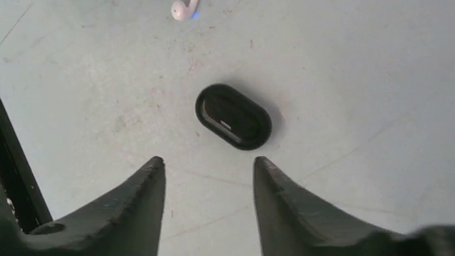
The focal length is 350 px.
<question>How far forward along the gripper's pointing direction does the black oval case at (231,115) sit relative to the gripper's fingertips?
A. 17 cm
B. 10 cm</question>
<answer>B</answer>
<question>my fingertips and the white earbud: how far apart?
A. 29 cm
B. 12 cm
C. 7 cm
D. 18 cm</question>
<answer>D</answer>
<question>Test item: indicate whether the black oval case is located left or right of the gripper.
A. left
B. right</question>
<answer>B</answer>
